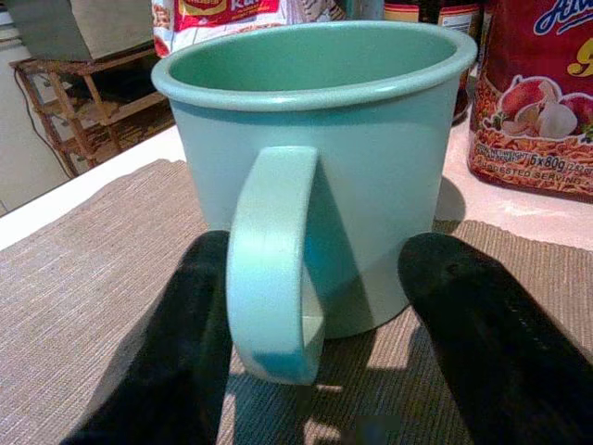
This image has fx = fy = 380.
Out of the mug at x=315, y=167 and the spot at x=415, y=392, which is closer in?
It's the mug at x=315, y=167.

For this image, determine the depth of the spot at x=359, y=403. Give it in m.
I'd estimate 0.099 m.

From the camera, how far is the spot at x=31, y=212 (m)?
Depth: 0.201 m.

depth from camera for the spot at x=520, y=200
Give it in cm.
Estimated at 16.7 cm.

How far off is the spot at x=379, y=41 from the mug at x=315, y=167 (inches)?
It's about 3.4 in.

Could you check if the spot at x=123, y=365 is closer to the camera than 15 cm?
yep

